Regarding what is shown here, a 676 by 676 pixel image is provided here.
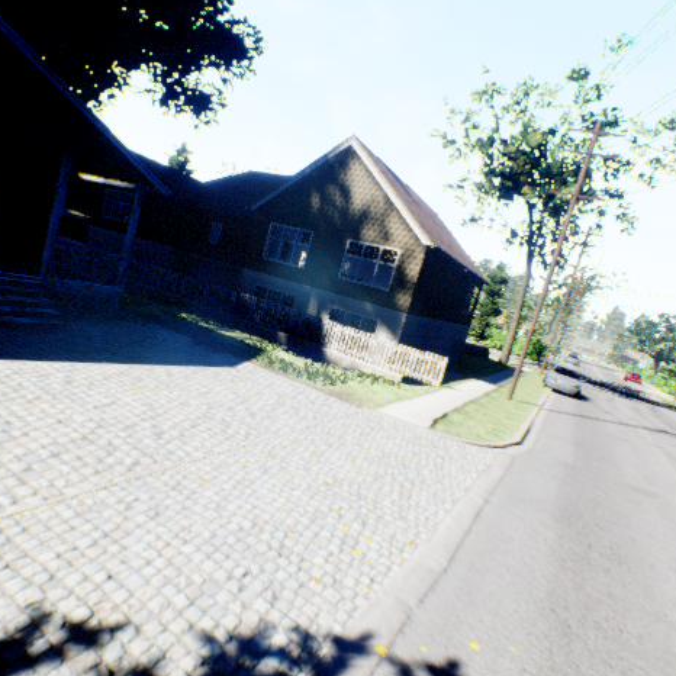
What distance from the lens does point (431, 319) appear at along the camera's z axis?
26374mm

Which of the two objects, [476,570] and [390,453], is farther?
[390,453]

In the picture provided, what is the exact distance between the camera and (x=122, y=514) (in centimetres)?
494

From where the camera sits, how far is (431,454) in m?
10.2

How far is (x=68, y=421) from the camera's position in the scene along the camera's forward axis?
6758mm

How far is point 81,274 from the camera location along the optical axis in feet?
51.2

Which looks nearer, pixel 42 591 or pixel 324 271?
pixel 42 591

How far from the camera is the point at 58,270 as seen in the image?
606 inches

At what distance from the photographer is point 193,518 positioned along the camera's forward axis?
522cm

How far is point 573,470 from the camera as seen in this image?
12.4 metres

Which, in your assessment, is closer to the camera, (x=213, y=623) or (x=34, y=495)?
(x=213, y=623)

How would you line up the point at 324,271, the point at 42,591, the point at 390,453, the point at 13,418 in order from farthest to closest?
the point at 324,271 → the point at 390,453 → the point at 13,418 → the point at 42,591

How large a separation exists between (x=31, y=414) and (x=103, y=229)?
98.2ft

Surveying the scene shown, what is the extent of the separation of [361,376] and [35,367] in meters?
10.8

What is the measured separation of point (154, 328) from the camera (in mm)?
15224

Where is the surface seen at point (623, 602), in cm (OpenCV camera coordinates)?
(368, 345, 640)

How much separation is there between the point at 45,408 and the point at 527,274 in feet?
136

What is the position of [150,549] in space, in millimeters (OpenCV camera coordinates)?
(-1860, 2080, 4470)

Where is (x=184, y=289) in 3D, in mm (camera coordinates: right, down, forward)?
(-8632, -2722, 25405)

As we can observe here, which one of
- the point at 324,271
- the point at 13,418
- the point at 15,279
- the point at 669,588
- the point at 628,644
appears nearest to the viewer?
the point at 628,644

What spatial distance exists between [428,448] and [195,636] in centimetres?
751

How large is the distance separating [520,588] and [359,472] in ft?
9.36

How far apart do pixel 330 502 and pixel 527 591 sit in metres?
2.63
